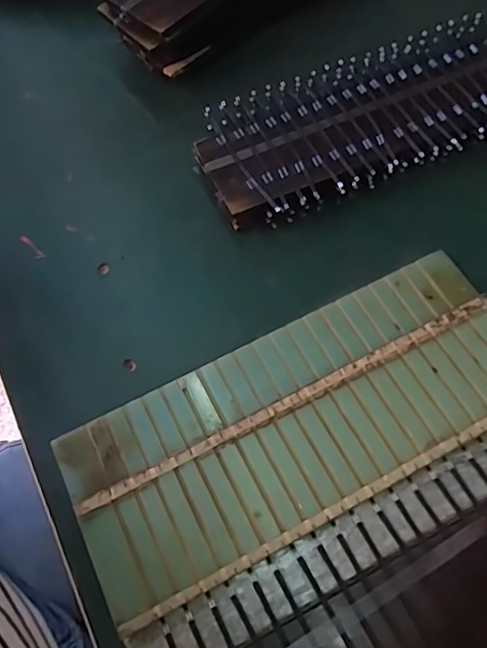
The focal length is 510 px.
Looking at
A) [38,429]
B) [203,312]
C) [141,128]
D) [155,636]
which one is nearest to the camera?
[155,636]

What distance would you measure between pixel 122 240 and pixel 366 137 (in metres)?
0.180

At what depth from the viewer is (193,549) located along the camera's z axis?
0.880 feet

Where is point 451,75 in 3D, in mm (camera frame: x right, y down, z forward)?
(146, -180, 372)

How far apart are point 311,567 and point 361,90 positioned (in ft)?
1.006

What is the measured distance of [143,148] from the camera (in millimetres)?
369

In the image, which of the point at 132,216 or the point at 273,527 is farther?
the point at 132,216

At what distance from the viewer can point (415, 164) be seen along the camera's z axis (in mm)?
353

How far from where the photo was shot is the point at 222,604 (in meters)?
0.265

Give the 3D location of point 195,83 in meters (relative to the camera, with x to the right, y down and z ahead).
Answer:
(-0.039, -0.191, 0.382)

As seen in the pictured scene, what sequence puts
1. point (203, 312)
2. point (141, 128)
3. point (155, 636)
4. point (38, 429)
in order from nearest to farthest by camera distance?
point (155, 636), point (38, 429), point (203, 312), point (141, 128)

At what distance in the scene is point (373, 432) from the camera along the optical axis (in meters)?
0.297

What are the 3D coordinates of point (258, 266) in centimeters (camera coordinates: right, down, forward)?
(0.8, -3.9, 33.7)

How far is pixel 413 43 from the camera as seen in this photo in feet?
1.282

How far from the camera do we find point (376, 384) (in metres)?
0.305

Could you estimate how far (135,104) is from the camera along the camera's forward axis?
37.8cm

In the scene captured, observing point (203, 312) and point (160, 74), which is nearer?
point (203, 312)

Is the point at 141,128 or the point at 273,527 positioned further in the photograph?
the point at 141,128

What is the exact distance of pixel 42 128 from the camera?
37.6 cm

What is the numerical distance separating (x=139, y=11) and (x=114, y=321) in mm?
223

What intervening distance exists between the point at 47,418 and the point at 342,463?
0.167 meters

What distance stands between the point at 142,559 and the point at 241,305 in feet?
0.501

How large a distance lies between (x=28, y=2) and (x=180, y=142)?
8.32 inches
